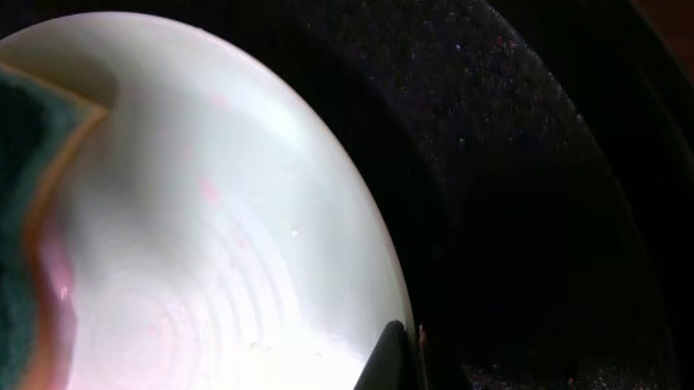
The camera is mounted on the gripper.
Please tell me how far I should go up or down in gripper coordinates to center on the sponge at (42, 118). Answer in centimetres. 4.2 centimetres up
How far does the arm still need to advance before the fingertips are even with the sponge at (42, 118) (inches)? 1.9 inches
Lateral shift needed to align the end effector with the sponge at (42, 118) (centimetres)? 10.5 centimetres left
